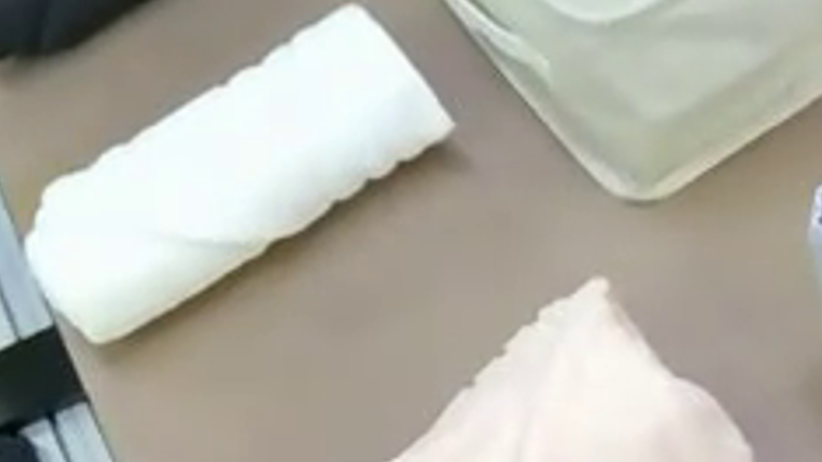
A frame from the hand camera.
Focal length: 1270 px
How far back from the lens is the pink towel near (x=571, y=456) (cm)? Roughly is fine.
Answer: 48 centimetres, roughly.
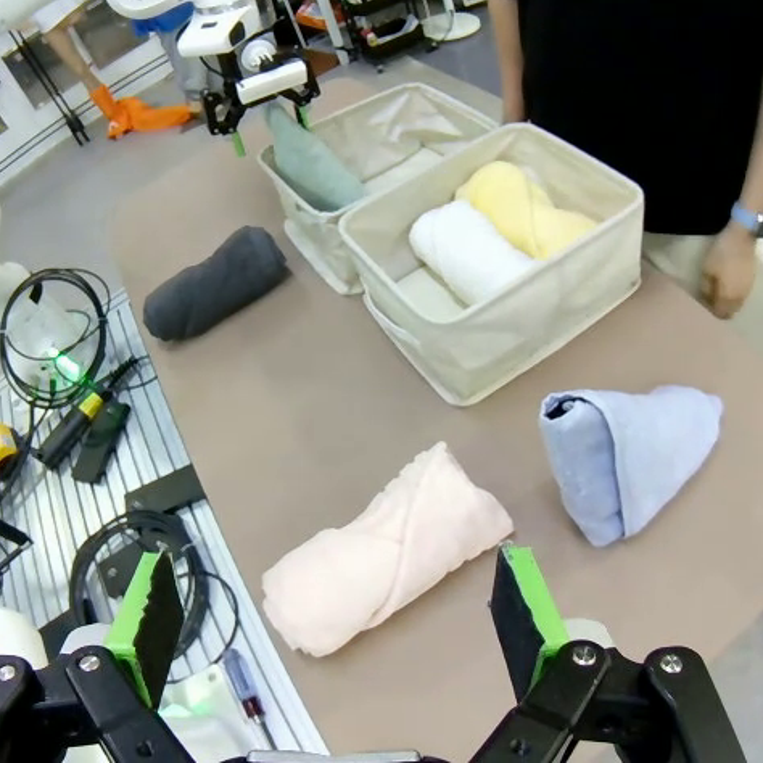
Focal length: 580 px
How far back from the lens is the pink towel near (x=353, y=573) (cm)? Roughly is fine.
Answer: 47 centimetres, roughly.
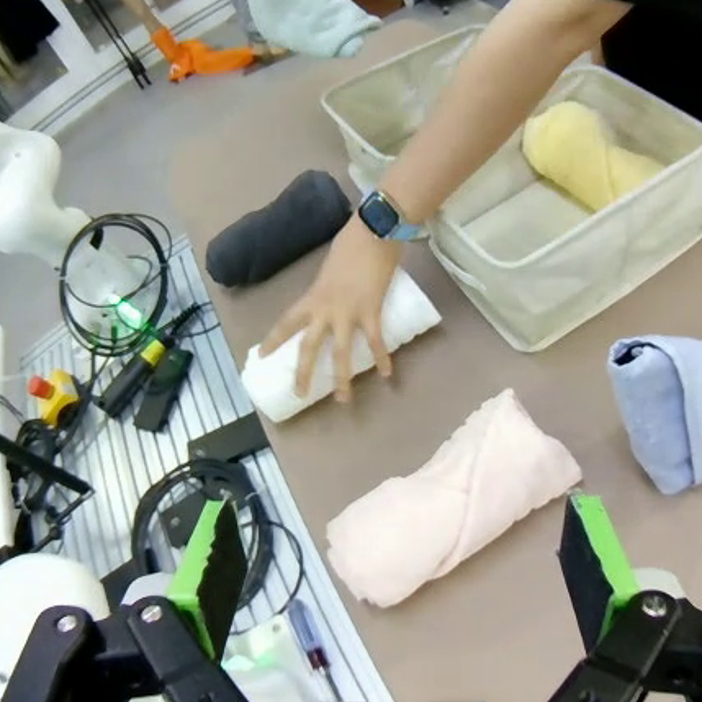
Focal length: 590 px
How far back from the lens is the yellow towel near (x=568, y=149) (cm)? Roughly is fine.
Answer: 65 centimetres, roughly.
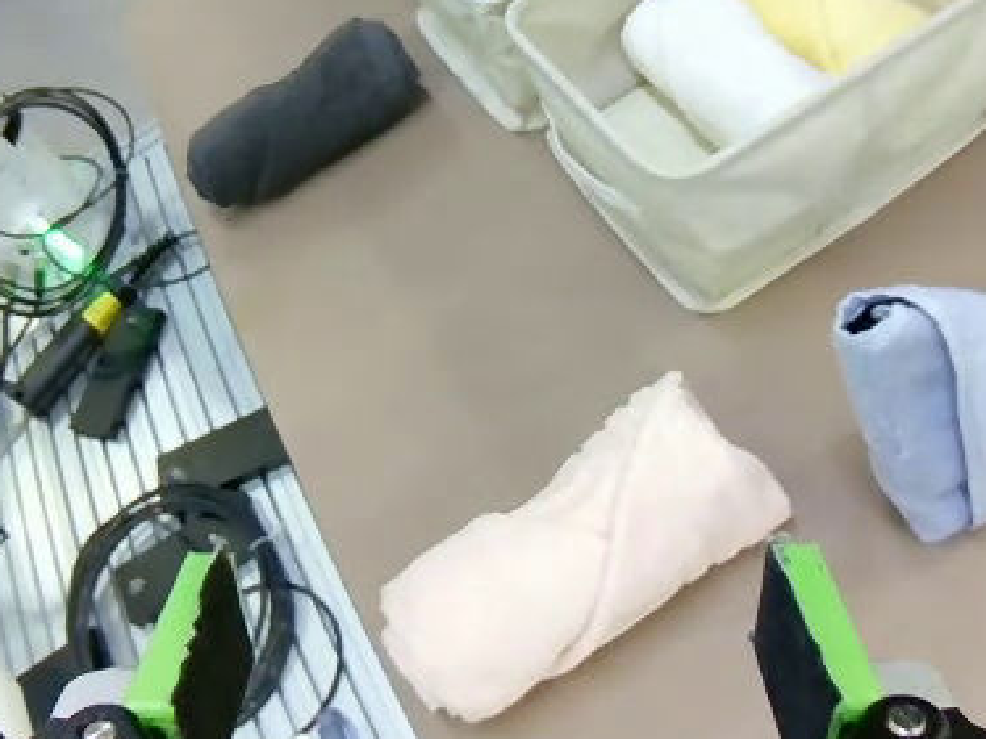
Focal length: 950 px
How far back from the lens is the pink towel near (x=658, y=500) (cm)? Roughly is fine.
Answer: 48 centimetres, roughly.
